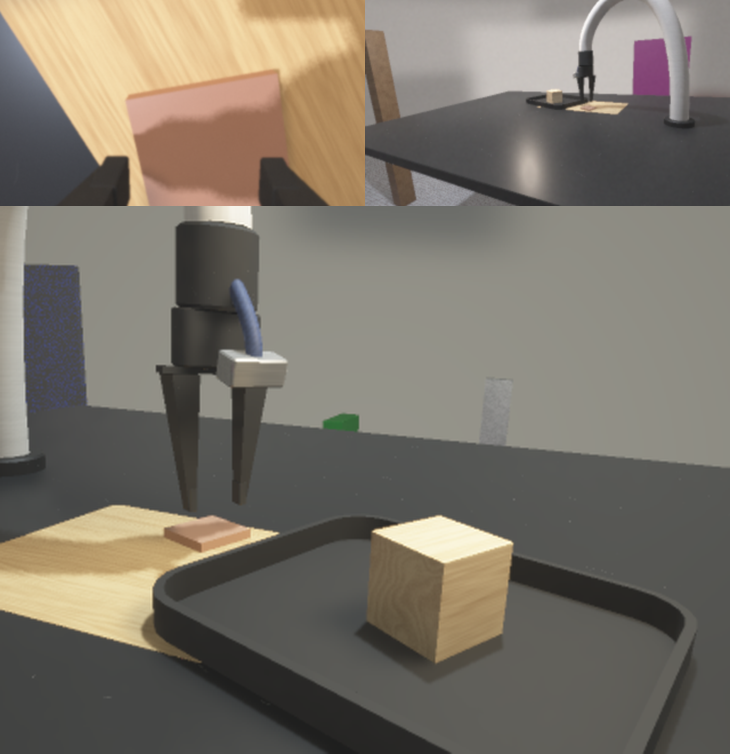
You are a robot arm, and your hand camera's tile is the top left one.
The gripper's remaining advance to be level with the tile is 2.1 centimeters.
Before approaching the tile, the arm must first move 0.5 centimeters right and 0.2 centimeters up.
